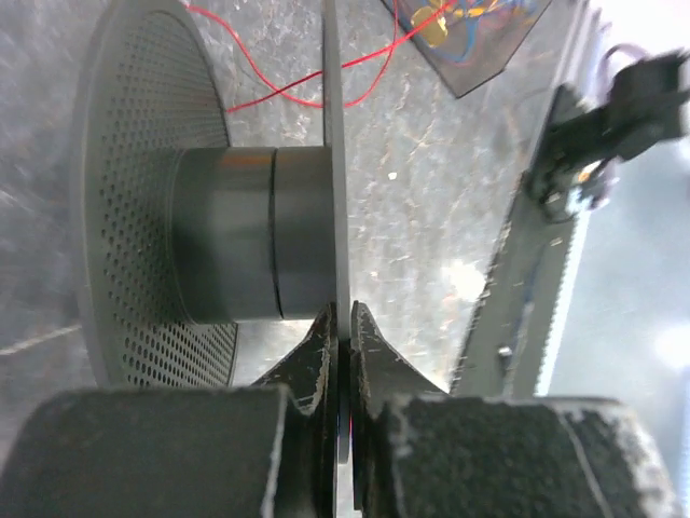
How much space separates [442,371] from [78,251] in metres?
0.351

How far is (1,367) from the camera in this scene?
236 millimetres

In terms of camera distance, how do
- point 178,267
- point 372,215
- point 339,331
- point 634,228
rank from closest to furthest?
point 339,331
point 178,267
point 372,215
point 634,228

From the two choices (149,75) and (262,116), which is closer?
(149,75)

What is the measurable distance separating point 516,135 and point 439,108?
127mm

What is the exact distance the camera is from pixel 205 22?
33.0 centimetres

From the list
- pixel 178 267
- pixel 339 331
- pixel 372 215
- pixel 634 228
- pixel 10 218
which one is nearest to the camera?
pixel 339 331

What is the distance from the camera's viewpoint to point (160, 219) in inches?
5.78

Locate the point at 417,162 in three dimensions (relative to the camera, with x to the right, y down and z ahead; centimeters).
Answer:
(6.6, -9.8, 42.5)

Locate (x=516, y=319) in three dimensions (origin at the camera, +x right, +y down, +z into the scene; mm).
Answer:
(182, 66, 463)

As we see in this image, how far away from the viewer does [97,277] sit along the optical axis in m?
0.109

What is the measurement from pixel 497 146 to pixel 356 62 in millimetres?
199

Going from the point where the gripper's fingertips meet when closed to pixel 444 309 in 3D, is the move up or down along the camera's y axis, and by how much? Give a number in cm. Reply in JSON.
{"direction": "down", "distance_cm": 2.9}

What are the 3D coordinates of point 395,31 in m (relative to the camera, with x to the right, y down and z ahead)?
(0.045, -0.237, 0.436)

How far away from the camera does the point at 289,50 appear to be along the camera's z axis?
1.201 ft

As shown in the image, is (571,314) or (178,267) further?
(571,314)

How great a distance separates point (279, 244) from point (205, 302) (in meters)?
0.039

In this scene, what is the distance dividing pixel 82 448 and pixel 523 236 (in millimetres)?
512

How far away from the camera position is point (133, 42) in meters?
0.127

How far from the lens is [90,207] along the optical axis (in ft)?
0.348

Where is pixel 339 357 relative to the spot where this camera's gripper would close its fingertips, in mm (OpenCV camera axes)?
(-1, 3, -52)

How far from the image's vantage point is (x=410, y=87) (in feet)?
1.429

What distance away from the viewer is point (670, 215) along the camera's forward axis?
0.701 m

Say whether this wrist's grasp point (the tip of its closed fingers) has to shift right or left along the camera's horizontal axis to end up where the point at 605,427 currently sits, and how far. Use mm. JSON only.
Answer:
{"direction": "right", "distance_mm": 22}

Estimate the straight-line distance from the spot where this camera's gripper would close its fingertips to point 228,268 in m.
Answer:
0.050

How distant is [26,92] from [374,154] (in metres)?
0.263
